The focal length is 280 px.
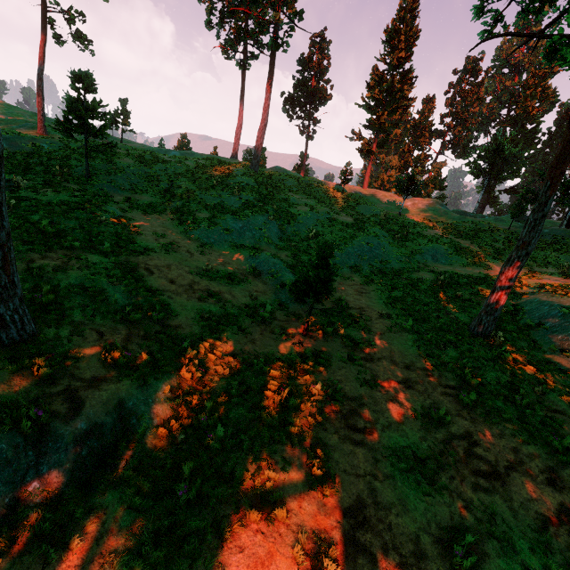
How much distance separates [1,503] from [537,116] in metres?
75.3

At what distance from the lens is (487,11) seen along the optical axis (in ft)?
35.6

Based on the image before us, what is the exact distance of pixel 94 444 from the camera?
17.6 feet

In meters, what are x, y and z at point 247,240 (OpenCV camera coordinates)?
(-2.30, -2.68, 17.30)

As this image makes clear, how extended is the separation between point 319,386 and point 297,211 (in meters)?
17.0

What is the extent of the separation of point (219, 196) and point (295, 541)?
22.1m

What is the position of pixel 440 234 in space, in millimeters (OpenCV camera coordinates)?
(14067, -4555, 25797)

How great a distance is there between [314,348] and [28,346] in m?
7.63

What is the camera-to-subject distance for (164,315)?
924 centimetres

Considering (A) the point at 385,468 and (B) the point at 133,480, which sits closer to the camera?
(B) the point at 133,480

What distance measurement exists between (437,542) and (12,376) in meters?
8.66

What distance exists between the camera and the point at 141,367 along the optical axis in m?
7.02

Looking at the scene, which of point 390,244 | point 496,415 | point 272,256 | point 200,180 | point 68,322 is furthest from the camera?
point 200,180

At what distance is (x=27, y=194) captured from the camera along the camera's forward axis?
516 inches

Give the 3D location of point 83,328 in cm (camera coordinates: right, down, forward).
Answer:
(-530, 113, 749)

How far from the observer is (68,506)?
4621 millimetres

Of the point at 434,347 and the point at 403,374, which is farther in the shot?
the point at 434,347

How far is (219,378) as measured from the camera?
7.90 m

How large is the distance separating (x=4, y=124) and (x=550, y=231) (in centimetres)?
5936

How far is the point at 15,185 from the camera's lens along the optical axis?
45.4 feet

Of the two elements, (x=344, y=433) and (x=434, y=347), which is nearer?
(x=344, y=433)

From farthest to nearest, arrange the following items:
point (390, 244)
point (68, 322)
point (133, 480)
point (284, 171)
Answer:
point (284, 171), point (390, 244), point (68, 322), point (133, 480)

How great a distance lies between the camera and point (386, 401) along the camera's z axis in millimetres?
8414
